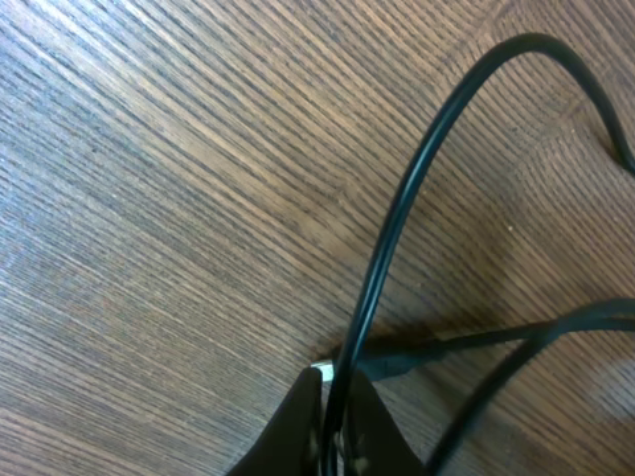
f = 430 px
* **depth to the surface at x=274, y=195:** 4.6 inches
* **distance from camera to the surface at x=422, y=39:** 4.3 inches
* **the surface at x=618, y=357 vs the surface at x=266, y=234 nearer:** the surface at x=266, y=234
* **the surface at x=97, y=224 observed depth:** 4.4 inches
* **range to the surface at x=523, y=179:** 4.9 inches
* **range to the surface at x=474, y=181:** 4.8 inches
